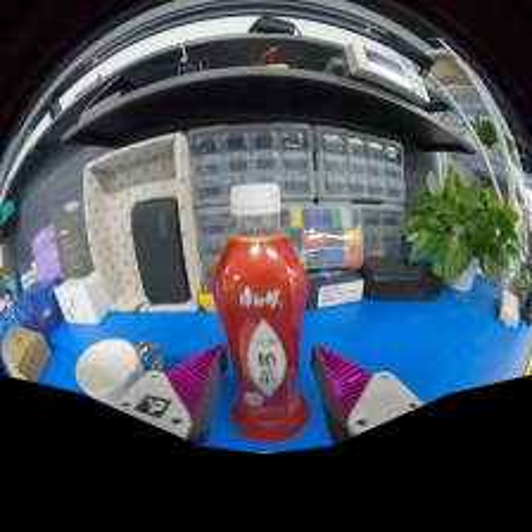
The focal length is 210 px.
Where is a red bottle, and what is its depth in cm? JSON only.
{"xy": [260, 281], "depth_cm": 11.0}
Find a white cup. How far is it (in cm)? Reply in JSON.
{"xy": [105, 369], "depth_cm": 16.5}
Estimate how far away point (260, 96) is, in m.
0.33
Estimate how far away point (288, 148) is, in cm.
40.9
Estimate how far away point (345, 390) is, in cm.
8.5
